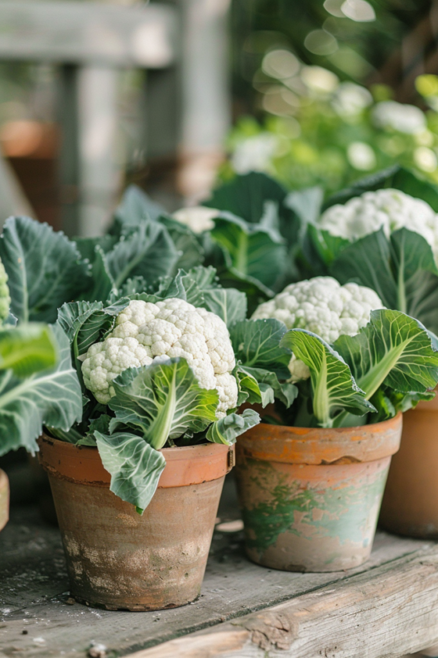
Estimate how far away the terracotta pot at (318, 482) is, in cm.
150.3
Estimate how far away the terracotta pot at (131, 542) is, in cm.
140.2
